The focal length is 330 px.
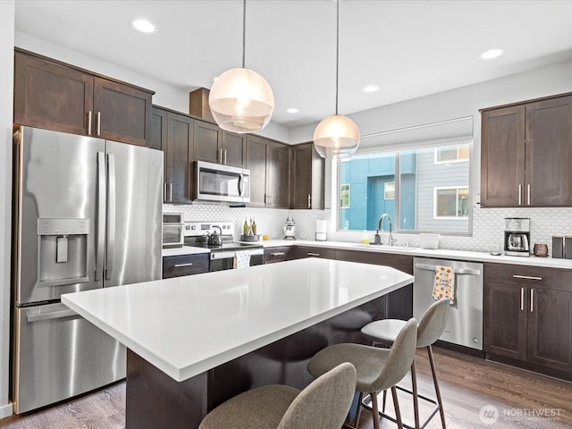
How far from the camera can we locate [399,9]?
2305 mm

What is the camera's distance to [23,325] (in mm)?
2092

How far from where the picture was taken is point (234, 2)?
88.8 inches

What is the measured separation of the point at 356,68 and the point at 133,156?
2.20m

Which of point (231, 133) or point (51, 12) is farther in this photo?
point (231, 133)

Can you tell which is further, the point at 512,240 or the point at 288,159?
the point at 288,159

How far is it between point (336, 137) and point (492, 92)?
2365mm

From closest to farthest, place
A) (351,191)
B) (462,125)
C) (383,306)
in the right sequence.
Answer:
(383,306), (462,125), (351,191)

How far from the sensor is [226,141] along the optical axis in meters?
4.07

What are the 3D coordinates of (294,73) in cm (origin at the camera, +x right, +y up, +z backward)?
(9, 143, -337)

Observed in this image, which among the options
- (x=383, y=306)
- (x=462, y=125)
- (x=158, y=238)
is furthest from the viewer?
(x=462, y=125)

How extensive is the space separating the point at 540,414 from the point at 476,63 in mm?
2877

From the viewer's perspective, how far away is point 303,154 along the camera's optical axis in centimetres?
496

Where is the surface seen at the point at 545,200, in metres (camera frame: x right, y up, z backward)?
(2.28, 0.12, -2.90)

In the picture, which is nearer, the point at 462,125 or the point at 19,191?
the point at 19,191

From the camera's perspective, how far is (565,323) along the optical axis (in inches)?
102

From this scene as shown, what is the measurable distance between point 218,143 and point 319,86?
135 centimetres

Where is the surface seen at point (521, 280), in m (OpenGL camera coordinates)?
(1.99, -0.55, -2.79)

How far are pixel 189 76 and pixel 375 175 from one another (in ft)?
9.02

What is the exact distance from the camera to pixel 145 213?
2656 mm

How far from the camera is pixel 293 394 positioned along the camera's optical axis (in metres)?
1.20

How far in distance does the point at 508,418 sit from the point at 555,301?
1.09 metres

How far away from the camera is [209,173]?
3.78 m
